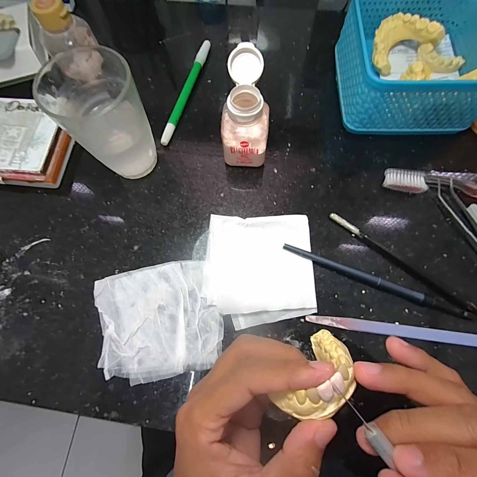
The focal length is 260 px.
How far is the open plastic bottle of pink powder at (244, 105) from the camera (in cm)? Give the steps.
Edges: (251, 42), (241, 166)
Actual span across the line of sight ≈ 11.3 cm
Span in the image = √((251 - 241)² + (166 - 42)²) = 124 px
Depth = focal length × actual span / span in the image = 260 × 11.3 / 124 = 23.7 cm
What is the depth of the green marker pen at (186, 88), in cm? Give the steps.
Edges: (208, 40), (162, 146)
Actual span across the line of sight ≈ 12.9 cm
Span in the image = √((208 - 162)² + (146 - 40)²) = 116 px
Depth = focal length × actual span / span in the image = 260 × 12.9 / 116 = 28.9 cm
